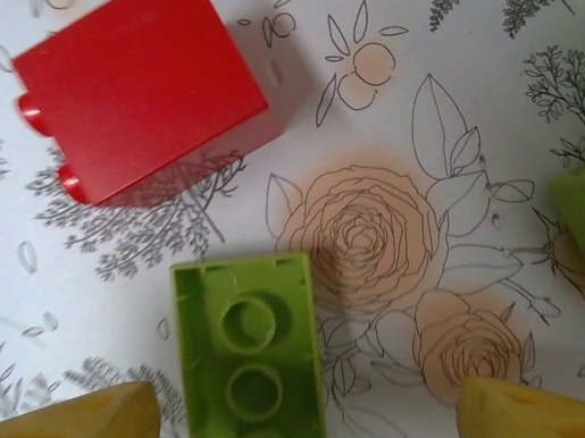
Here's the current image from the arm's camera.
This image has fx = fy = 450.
In this shot, the vertical image direction of the lime green brick at pixel (248, 338) with respect to the red square plastic brick at pixel (144, 92) is down.
Moving the lime green brick at pixel (248, 338) over to the red square plastic brick at pixel (144, 92) requires a horizontal shift in the frame to the left.
